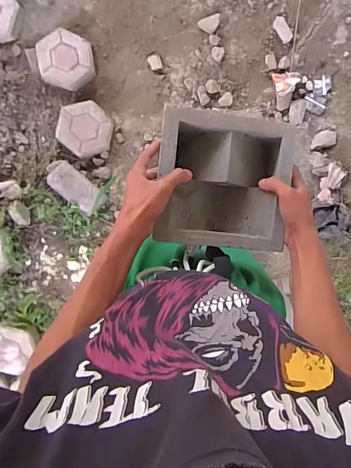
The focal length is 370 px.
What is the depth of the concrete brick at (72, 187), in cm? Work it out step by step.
Edges: (48, 165), (95, 206)
Physical size ≈ 23.8 cm
Size in the image = √((95 - 48)² + (206 - 165)²) = 62 px
Distance from the camera = focal length · physical size / size in the image = 370 · 23.8 / 62 = 142.0 cm
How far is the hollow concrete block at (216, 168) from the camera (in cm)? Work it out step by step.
Edges: (231, 112), (218, 246)
Physical size ≈ 21.0 cm
Size in the image = √((231 - 218)² + (246 - 112)²) = 135 px
Distance from the camera = focal length · physical size / size in the image = 370 · 21.0 / 135 = 57.6 cm
